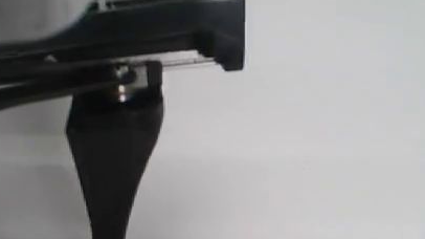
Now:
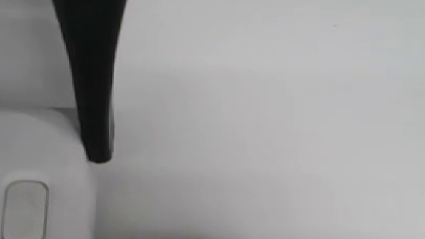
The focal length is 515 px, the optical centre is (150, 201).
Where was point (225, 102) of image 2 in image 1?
[218, 238]
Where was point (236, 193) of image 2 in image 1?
out of view
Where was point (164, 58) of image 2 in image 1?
[164, 200]
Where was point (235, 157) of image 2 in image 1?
out of view
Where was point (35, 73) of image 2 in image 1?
[50, 216]
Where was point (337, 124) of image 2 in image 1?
out of view
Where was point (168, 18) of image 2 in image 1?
[165, 166]
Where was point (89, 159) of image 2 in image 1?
out of view
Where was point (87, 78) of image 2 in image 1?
out of view
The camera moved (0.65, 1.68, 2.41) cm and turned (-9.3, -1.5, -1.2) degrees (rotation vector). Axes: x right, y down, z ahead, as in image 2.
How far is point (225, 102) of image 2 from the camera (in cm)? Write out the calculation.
In image 1: (218, 238)
Lens distortion: small
Without the rotation = (218, 238) rotated by (9.3, 1.5, 1.2) degrees = (232, 156)
Shift in y = 156 - 102 = 54 px
Pixels from centre = 156 - 201 = -45 px
Depth = (focal length · move down - pixels from centre · move ahead) / shift = (515 · 1.68 - (-45) · 2.41) / 54 = (865.2 - (-108.45)) / 54 = 973.65 / 54 = 18.0 cm
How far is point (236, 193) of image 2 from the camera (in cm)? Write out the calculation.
In image 1: out of view, so can't triangulate
Estimated depth ≈ 17.1 cm
